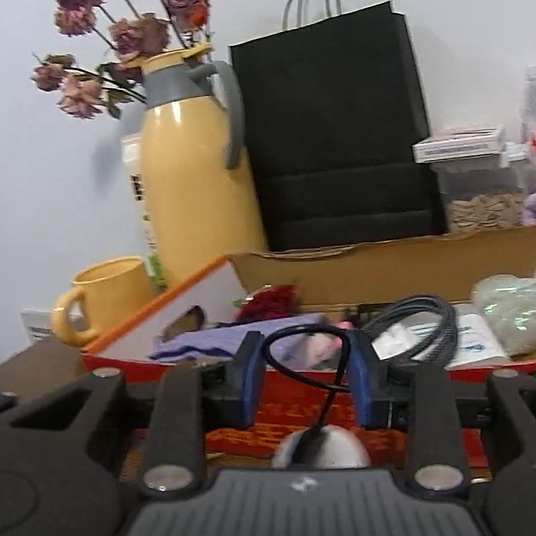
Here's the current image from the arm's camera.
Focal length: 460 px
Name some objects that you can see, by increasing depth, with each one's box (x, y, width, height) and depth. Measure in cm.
1. coiled black cable: [362, 294, 97, 74]; 25.4 cm
2. purple cloth: [149, 313, 177, 57]; 28.6 cm
3. yellow mug: [51, 257, 105, 90]; 48.6 cm
4. yellow thermos jug: [139, 45, 127, 242]; 52.5 cm
5. dried pink flower: [109, 13, 61, 49]; 55.9 cm
6. black paper bag: [231, 2, 214, 248]; 58.9 cm
7. dried pink flower: [58, 75, 44, 44]; 59.8 cm
8. dried pink flower: [54, 7, 42, 30]; 61.0 cm
9. dried pink flower: [31, 63, 36, 29]; 67.5 cm

